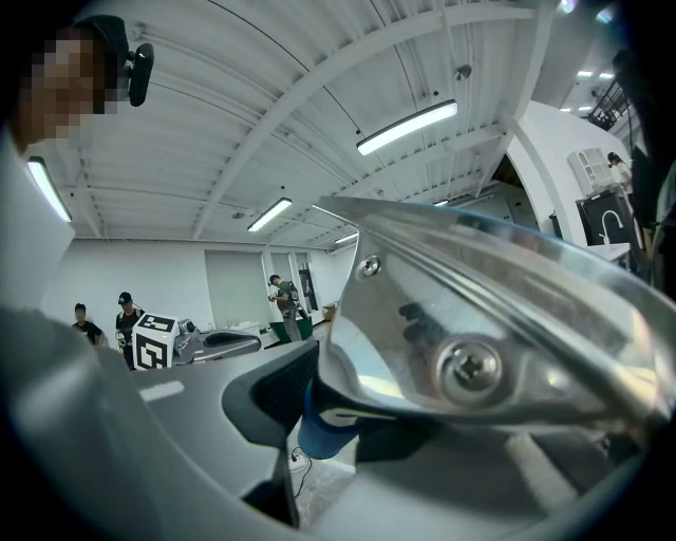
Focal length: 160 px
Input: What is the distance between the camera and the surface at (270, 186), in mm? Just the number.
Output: 2341
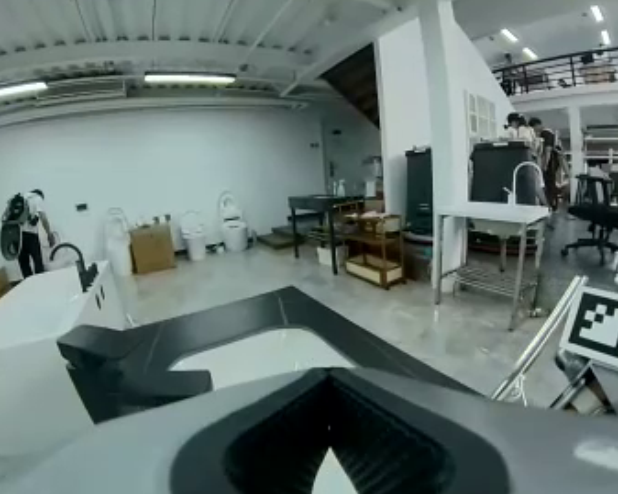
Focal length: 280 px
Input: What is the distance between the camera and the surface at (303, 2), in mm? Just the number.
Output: 2338
